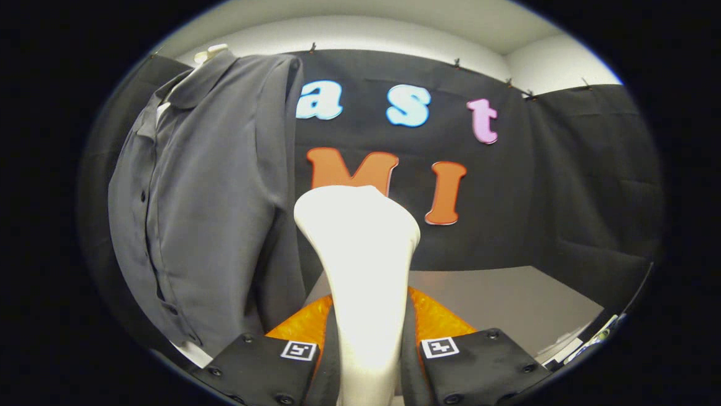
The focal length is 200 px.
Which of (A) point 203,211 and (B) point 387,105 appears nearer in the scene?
(A) point 203,211

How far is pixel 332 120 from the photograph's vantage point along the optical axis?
912 millimetres

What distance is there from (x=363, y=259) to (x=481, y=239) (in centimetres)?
111.7

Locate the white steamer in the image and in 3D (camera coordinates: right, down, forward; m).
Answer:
(358,251), at (-0.001, 0.033, 0.117)

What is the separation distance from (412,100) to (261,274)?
1.065 m

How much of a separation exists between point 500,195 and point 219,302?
4.111ft

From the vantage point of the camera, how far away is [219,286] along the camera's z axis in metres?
0.172

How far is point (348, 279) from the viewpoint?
0.351 ft

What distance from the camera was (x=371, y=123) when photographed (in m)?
0.917

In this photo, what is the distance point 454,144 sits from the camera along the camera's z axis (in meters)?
0.928

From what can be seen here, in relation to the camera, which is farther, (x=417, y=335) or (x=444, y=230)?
(x=444, y=230)

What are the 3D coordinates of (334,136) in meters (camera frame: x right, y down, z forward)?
(-0.127, -0.366, 0.921)

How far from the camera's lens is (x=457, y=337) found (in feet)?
0.198

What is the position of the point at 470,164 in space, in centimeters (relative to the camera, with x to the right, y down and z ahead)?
(57.5, -24.0, 93.9)

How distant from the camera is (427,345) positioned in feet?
0.193

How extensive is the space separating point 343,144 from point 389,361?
0.955 metres

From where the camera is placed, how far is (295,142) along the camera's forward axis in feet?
3.011

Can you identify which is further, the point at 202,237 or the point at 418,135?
the point at 418,135
